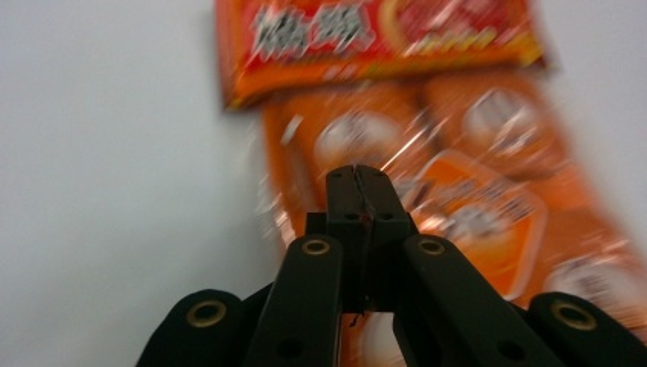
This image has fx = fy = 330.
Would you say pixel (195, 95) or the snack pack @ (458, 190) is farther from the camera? My answer is pixel (195, 95).
